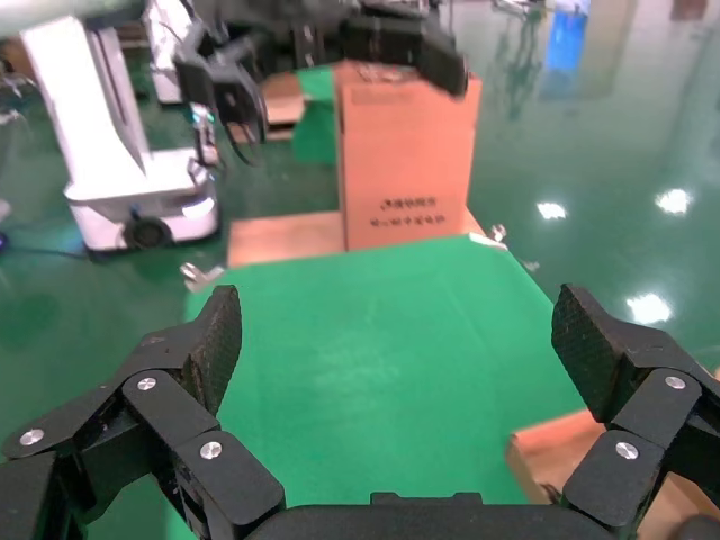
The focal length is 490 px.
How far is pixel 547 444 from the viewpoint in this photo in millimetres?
548

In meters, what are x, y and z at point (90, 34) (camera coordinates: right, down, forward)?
(-0.981, -0.859, 1.799)

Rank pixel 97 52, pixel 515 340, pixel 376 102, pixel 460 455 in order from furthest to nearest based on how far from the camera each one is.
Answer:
pixel 97 52 > pixel 376 102 > pixel 515 340 > pixel 460 455

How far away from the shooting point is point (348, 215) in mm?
1544

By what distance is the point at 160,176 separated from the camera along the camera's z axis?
2120mm

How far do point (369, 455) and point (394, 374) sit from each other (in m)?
0.13

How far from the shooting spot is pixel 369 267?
0.87 m

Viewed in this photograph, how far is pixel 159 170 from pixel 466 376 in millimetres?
1909

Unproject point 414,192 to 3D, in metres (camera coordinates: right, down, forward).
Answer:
(0.169, -0.238, 1.518)

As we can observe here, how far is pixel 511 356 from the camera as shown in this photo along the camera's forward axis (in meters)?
0.68

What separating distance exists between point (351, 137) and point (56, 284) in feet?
4.90

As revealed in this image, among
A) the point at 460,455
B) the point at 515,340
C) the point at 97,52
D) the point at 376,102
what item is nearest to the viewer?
the point at 460,455

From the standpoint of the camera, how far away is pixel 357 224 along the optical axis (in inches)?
61.71

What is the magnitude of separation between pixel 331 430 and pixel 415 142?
1.01 meters

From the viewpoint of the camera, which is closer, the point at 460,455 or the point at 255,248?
the point at 460,455

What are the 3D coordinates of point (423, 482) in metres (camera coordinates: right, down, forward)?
(0.069, 0.231, 0.530)

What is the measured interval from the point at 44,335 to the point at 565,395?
1.90 metres

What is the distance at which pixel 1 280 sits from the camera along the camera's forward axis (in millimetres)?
2112

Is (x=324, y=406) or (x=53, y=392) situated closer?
(x=324, y=406)

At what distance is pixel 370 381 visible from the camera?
2.134 feet

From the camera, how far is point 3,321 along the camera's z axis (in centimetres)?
191.9

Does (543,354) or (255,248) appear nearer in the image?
(543,354)

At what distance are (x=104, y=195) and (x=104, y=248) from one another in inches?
11.16
